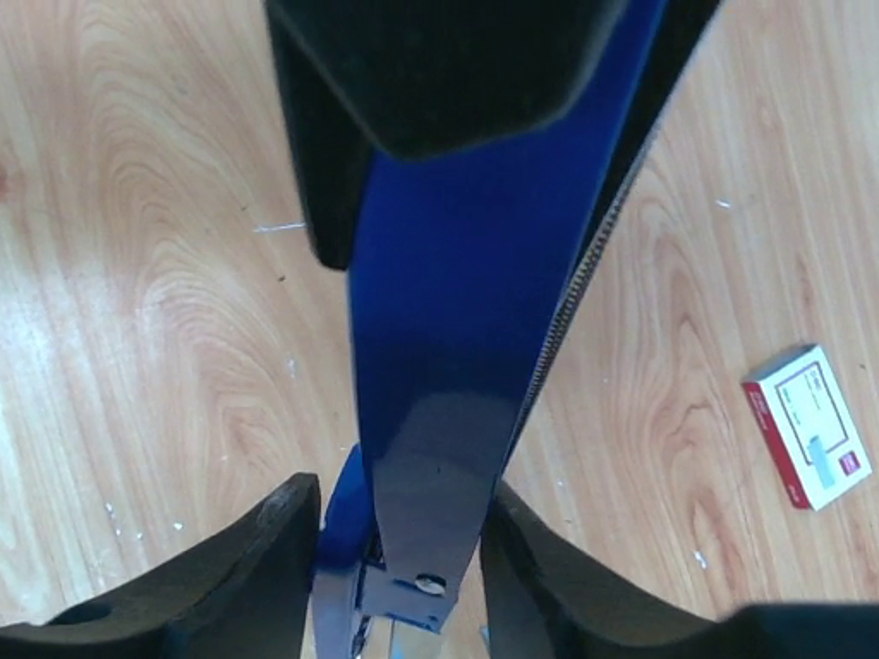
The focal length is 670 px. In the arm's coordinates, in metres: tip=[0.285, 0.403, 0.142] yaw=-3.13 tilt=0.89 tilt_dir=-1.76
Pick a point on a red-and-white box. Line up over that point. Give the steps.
Red-and-white box: at (795, 395)
Going straight down, the gripper lands at: (397, 495)
Gap right in the picture ≈ 0.210 m
Gap up in the picture ≈ 0.025 m
Picture right, in the arm's axes = (cos(yaw), sin(yaw)) = (cos(-3.13), sin(-3.13)) = (-1.000, -0.012)
Picture up, in the arm's axes = (-sin(yaw), cos(yaw)) = (0.012, -1.000)
Move = gap right × picture right + gap up × picture up = 0.210 × (-1.000, -0.012) + 0.025 × (0.012, -1.000) = (-0.210, -0.028) m
New position = tip + move = (0.285, 0.403) + (-0.210, -0.028) = (0.075, 0.375) m
Length of the move = √((-0.210)² + (-0.028)²) = 0.212 m
Lined up to begin with (within 0.02 m)? 0.212 ≥ 0.02, so no
